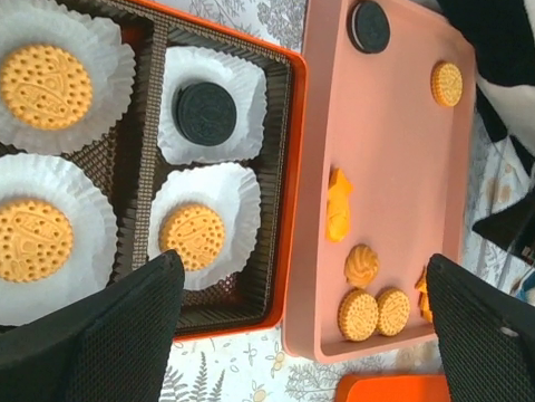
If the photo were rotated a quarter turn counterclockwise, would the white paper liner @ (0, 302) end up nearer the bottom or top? Bottom
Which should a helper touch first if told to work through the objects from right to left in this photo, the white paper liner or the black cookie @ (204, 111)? The black cookie
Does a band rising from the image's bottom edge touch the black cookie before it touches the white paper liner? No
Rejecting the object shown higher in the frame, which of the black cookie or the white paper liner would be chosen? The white paper liner
